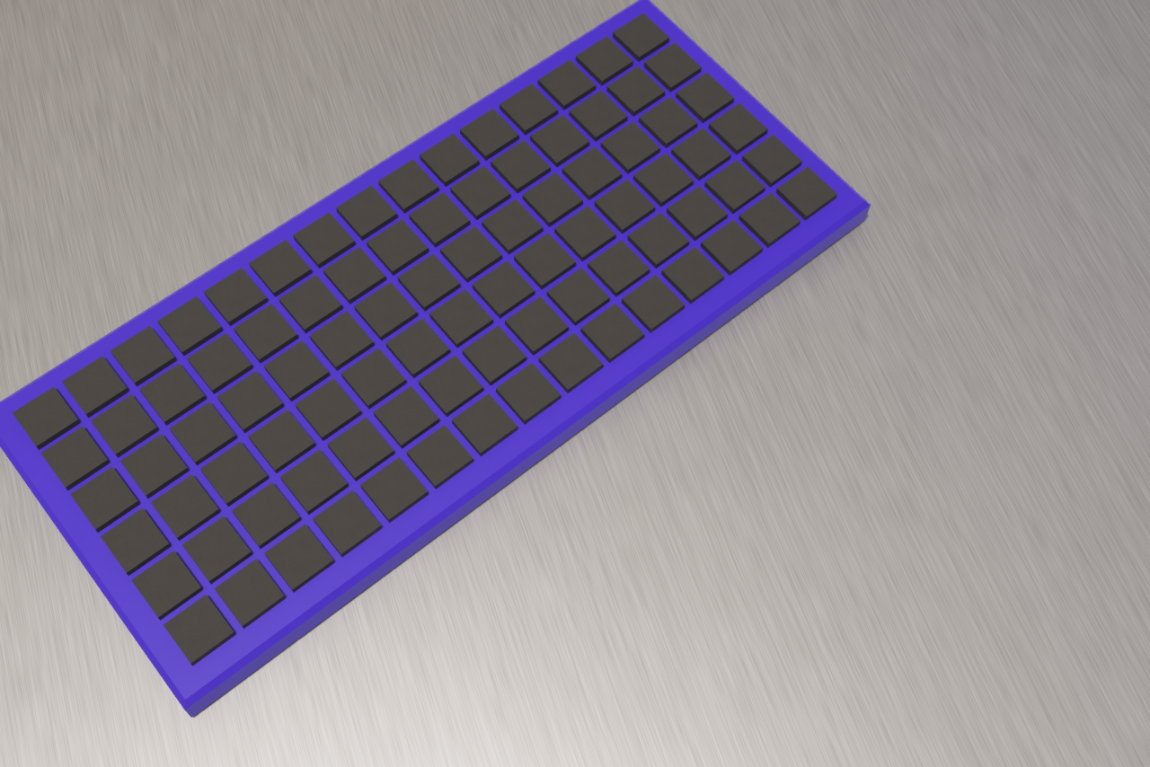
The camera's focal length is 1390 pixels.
**how far away is the keyboard at (414, 344) from the camera in this shot
Measure in centimeters. Reply in plain English.**
Looks like 48.6 cm.

**Guess how far point (515, 463) is from the lens. Measure in centimeters. Reply in plain English.**
47.1 cm, roughly.

**From where this photo was taken, how far away is point (1027, 616)? Measure in centimeters. Reply in plain English.**
It's about 46.4 cm away.

**Estimate how far from the lens point (725, 609) is. Measure in centimeters. Reply in plain English.**
I'd estimate 46.3 cm.

